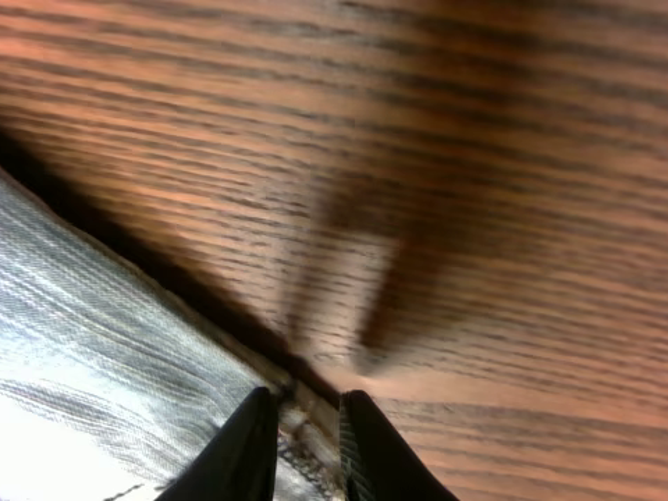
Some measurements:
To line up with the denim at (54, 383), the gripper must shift left.
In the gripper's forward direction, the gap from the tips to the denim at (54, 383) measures 0.009 m.
